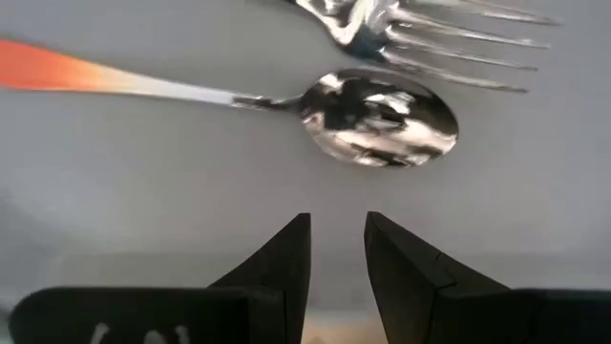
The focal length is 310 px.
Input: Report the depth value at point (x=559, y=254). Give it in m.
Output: 0.128 meters
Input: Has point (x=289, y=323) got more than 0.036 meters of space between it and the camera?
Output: Yes
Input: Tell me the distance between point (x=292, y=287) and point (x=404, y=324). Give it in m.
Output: 0.030 meters
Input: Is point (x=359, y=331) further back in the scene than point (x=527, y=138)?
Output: Yes
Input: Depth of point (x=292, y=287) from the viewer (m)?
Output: 0.064 meters
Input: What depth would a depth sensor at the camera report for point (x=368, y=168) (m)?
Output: 0.125 meters
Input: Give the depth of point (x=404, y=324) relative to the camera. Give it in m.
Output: 0.072 meters
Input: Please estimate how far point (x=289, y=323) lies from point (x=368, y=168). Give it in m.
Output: 0.076 meters
